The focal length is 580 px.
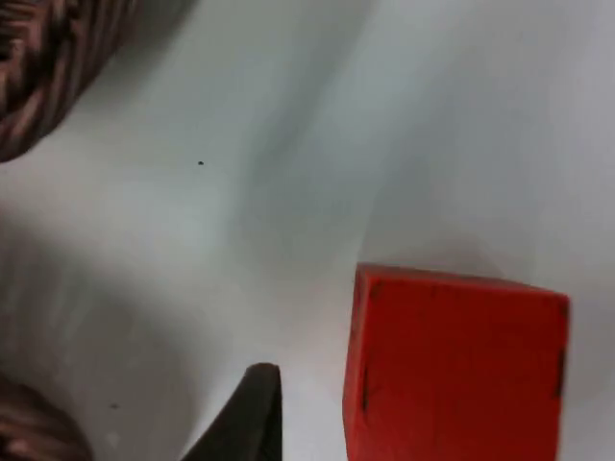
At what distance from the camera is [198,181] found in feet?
0.637

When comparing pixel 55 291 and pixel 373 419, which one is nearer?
pixel 373 419

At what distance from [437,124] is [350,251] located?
51 millimetres

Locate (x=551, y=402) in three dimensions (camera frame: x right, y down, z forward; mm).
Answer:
(59, 38, 142)

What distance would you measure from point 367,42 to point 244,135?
2.01 inches

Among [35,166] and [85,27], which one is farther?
[35,166]

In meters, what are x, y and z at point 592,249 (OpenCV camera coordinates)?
(0.093, 0.001, 0.191)

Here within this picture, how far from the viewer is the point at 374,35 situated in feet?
0.640

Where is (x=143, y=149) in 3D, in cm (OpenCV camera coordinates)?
(-5.4, -3.2, 19.5)

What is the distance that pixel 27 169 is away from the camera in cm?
19.5

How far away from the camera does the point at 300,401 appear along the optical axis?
191 millimetres

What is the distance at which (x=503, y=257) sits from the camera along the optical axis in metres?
0.192

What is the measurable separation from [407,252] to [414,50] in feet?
0.219

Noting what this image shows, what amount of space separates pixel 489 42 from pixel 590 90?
0.036 meters

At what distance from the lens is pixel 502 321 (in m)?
0.144

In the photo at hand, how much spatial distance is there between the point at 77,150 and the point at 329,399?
117 mm

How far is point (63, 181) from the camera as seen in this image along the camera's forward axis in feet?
0.639

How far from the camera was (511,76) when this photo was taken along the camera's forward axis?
0.194 meters

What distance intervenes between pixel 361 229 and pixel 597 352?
8.5 centimetres

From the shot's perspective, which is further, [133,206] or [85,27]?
[133,206]

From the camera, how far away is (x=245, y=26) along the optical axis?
0.643 ft
